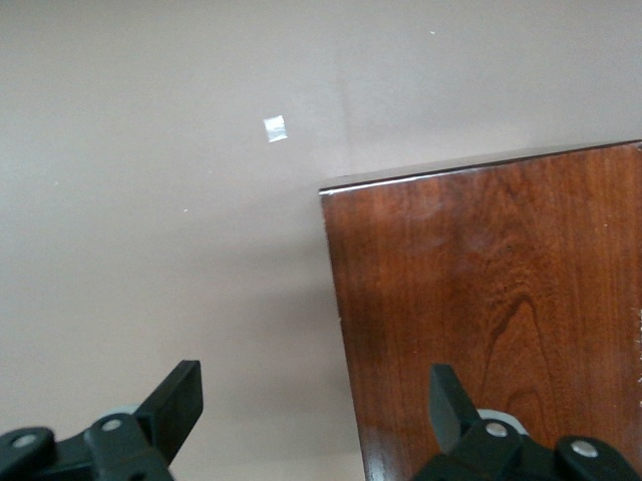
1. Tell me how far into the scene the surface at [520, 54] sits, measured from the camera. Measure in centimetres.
48 centimetres
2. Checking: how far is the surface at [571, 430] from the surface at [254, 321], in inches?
15 inches
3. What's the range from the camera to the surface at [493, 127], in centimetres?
50 centimetres
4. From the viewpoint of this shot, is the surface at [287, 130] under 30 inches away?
Yes
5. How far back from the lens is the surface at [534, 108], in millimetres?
489 millimetres
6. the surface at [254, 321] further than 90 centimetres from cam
No
